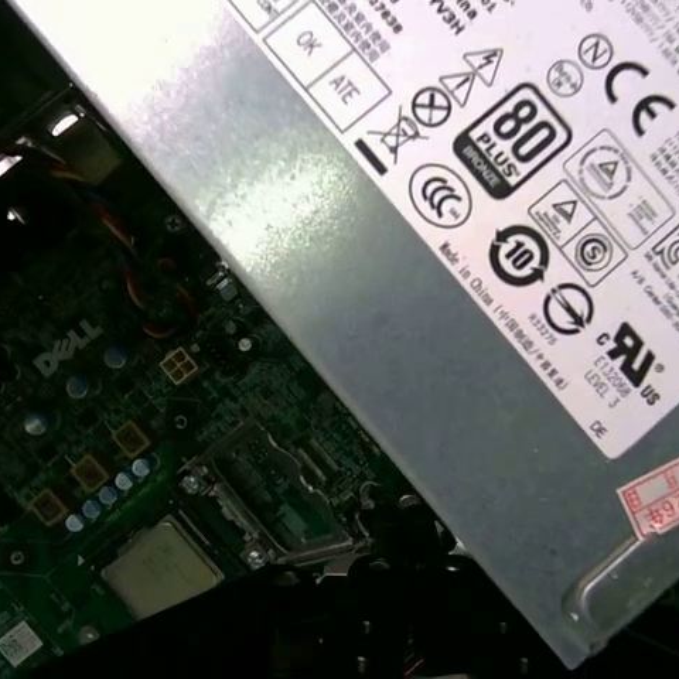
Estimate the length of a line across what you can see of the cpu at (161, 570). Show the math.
True size ≈ 3.2 cm
Opposite edges: (125, 601), (196, 543)
Apparent size = √((196 - 125)² + (601 - 543)²) = 92 px
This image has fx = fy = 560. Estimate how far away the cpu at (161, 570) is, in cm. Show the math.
Depth = focal length × true size / apparent size = 560 × 3.2 / 92 = 19.5 cm
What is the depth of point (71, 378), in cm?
19.2
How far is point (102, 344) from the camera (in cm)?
19.9
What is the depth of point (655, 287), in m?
0.064
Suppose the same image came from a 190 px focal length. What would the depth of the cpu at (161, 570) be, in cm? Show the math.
Depth = focal length × true size / apparent size = 190 × 3.2 / 92 = 6.6 cm
